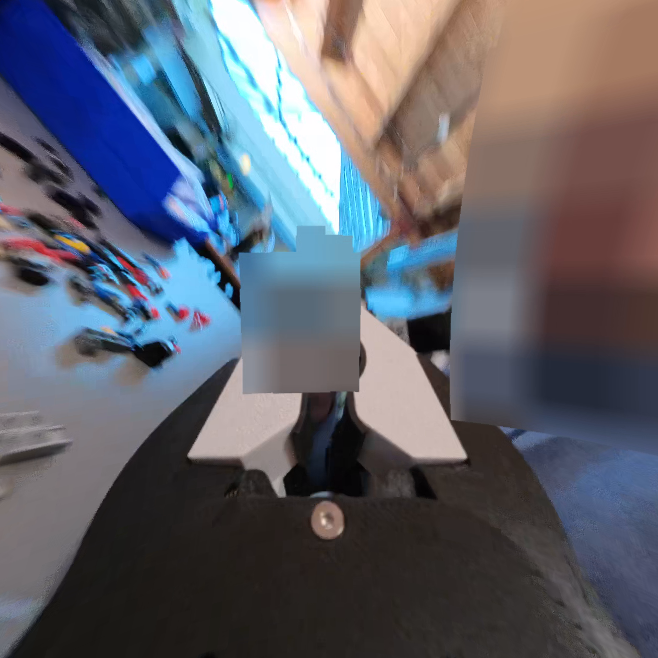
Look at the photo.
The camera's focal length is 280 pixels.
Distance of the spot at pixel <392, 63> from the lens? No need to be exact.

Roughly 317 cm.

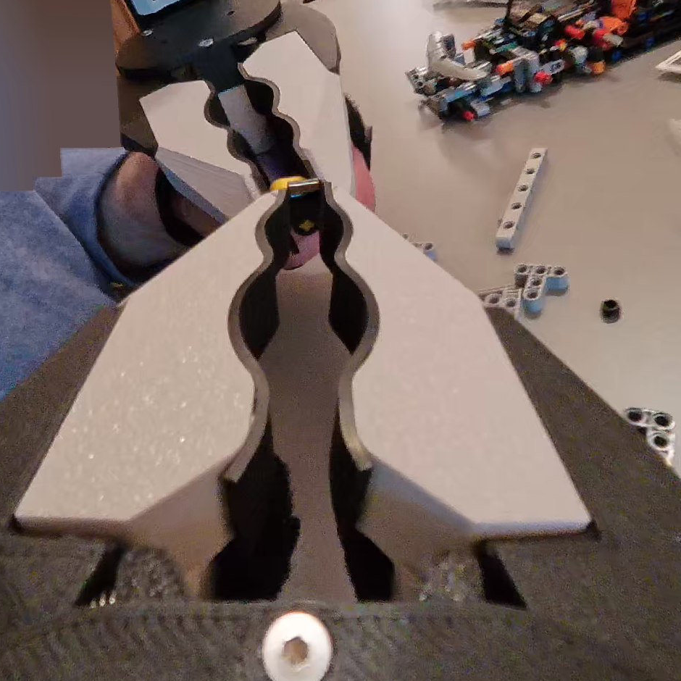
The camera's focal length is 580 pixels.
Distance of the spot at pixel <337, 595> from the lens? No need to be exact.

Roughly 21 cm.

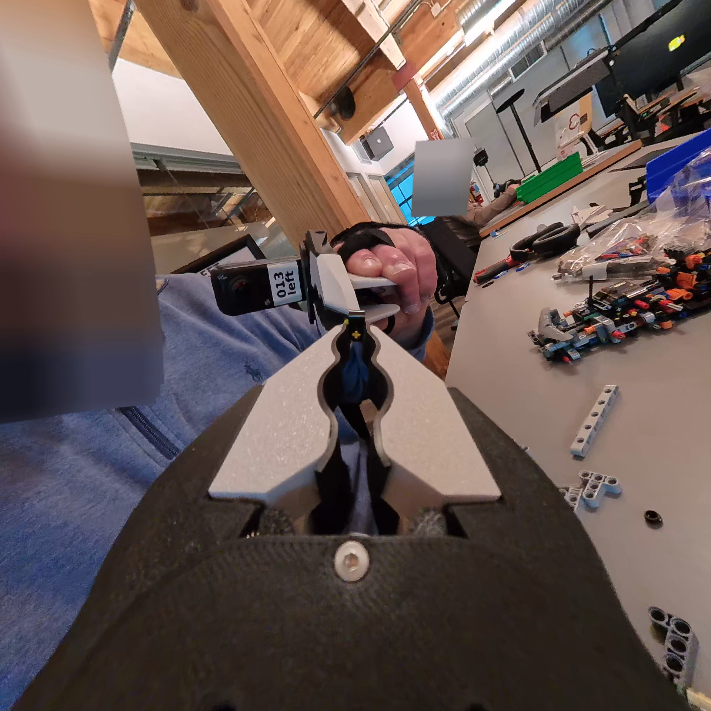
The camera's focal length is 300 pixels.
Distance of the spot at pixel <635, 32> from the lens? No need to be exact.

Roughly 438 cm.

